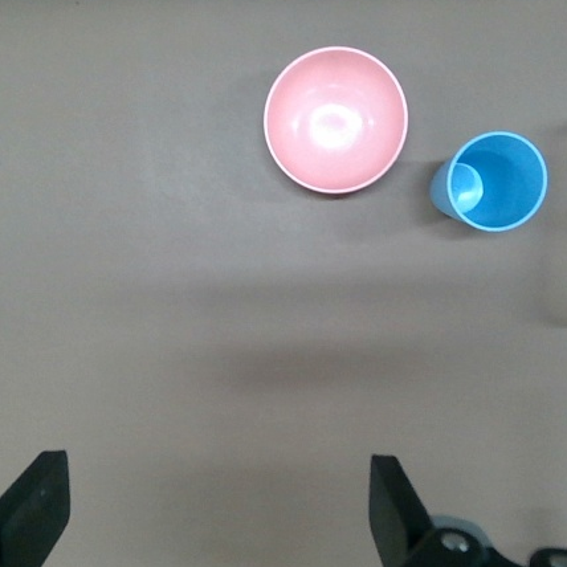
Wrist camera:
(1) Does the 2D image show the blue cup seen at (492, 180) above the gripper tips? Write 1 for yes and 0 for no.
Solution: 1
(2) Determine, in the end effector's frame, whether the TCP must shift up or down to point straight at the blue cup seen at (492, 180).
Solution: up
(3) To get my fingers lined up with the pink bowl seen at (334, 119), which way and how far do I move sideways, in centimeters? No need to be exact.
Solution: 9 centimeters to the right
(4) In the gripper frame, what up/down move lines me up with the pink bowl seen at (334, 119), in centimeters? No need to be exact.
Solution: 18 centimeters up
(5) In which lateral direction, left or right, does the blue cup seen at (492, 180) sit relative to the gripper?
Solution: right
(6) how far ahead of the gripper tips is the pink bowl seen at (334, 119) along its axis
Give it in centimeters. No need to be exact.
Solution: about 38 centimeters
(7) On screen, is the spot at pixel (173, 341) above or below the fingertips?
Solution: above
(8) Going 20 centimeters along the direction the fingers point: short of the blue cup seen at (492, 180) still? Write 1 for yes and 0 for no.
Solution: 1
